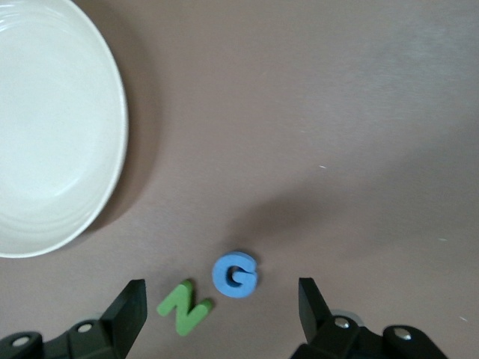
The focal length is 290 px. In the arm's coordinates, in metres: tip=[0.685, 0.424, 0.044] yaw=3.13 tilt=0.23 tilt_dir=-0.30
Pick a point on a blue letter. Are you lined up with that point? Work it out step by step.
Blue letter: pixel (234, 274)
Going straight down, the gripper lands at: (236, 264)
Error right in the image: about -0.002 m
Error up in the image: about -0.008 m
Image right, in the arm's axes = (cos(yaw), sin(yaw)) = (cos(3.13), sin(3.13)) = (-1.000, 0.012)
Image up, in the arm's axes = (-sin(yaw), cos(yaw)) = (-0.012, -1.000)
Move = error right * image right + error up * image up = -0.002 * (-1.000, 0.012) + (-0.008) * (-0.012, -1.000) = (0.002, 0.008) m
New position = tip + move = (0.685, 0.424) + (0.002, 0.008) = (0.687, 0.432) m
Distance to move = sqrt(0.002^2 + 0.008^2) = 0.008 m
Lined up (within 0.02 m)? 0.008 < 0.02, so yes
